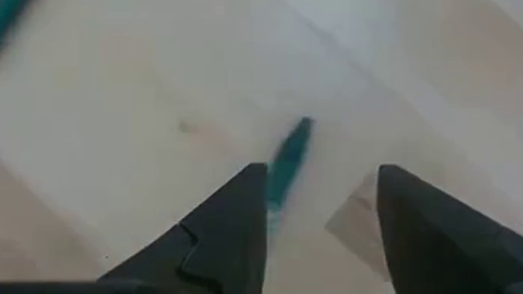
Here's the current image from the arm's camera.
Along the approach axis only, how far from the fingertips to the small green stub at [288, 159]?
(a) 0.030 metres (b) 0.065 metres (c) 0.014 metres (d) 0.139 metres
a
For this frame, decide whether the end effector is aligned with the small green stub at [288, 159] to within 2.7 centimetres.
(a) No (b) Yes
b
